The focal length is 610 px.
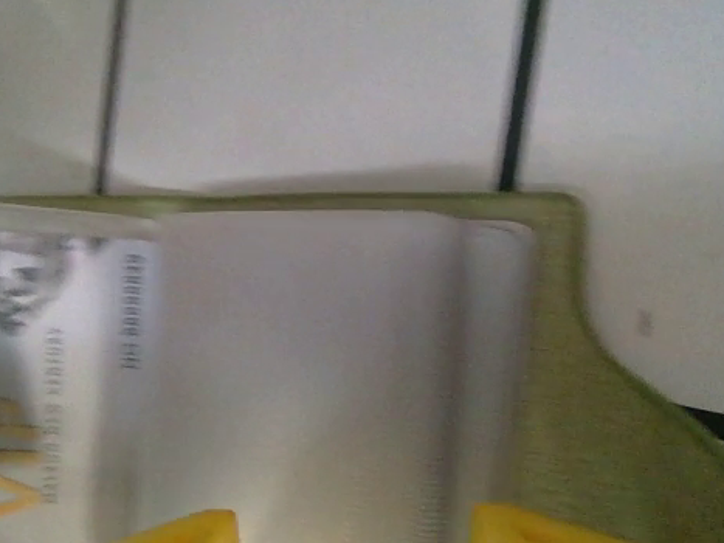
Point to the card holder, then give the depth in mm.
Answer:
[307,370], 112 mm

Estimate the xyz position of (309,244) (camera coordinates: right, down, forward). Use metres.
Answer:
(-0.010, -0.005, 0.116)

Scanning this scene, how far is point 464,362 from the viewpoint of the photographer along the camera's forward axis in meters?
0.10

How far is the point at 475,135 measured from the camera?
110 millimetres

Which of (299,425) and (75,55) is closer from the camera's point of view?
(299,425)

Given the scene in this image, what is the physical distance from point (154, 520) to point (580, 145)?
111mm

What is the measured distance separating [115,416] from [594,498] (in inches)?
3.86

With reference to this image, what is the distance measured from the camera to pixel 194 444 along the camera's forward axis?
0.398 feet

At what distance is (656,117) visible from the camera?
0.319ft

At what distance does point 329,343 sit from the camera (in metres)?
0.11

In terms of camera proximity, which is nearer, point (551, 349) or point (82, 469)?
point (551, 349)

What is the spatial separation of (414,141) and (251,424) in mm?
61

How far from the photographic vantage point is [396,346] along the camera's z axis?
106mm

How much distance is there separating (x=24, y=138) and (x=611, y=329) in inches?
6.08

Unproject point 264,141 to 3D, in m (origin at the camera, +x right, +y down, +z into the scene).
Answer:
(-0.020, -0.027, 0.129)

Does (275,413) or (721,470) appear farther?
(275,413)

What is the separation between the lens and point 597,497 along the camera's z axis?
9.4 cm

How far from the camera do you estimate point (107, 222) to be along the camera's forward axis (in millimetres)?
134
